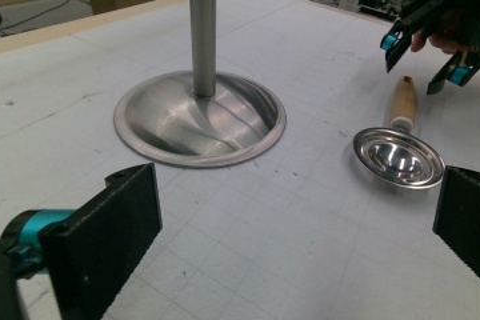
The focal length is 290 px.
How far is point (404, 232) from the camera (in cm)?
19.1
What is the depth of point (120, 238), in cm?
7.1
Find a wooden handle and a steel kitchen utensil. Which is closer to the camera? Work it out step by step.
Wooden handle: at (404, 102), depth ≈ 28.7 cm
Steel kitchen utensil: at (394, 155), depth ≈ 24.1 cm
Depths: 24.1 < 28.7
Answer: steel kitchen utensil
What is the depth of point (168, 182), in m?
0.197
